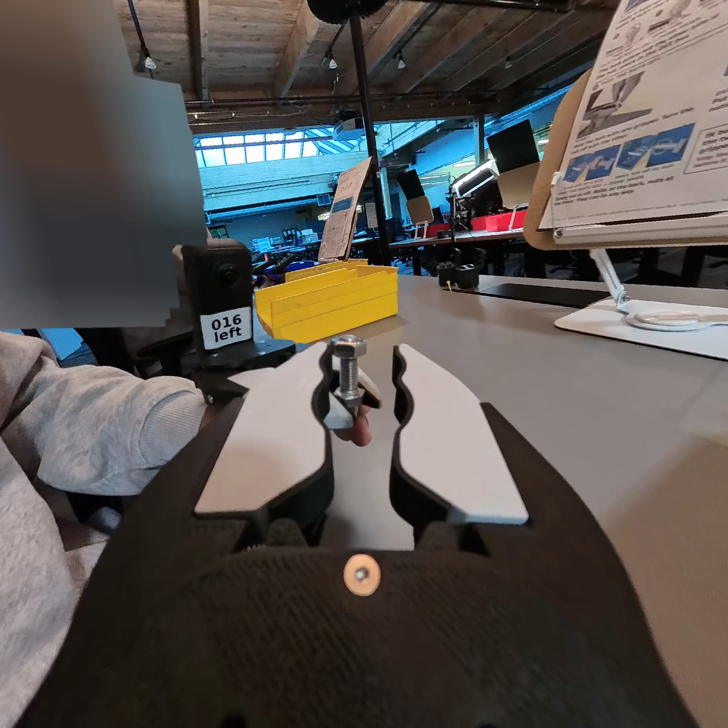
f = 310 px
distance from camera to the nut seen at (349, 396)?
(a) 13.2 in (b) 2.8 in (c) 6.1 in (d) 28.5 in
(c)
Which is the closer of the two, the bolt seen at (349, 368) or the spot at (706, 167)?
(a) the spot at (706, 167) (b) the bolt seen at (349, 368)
(b)
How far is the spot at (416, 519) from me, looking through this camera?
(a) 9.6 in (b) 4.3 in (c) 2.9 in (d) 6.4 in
(c)
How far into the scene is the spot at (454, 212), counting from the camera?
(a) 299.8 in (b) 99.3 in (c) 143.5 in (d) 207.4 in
(b)
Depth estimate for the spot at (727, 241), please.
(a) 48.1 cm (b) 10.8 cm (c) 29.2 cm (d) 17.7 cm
(c)
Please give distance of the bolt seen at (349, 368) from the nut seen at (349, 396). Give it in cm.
1.5 cm
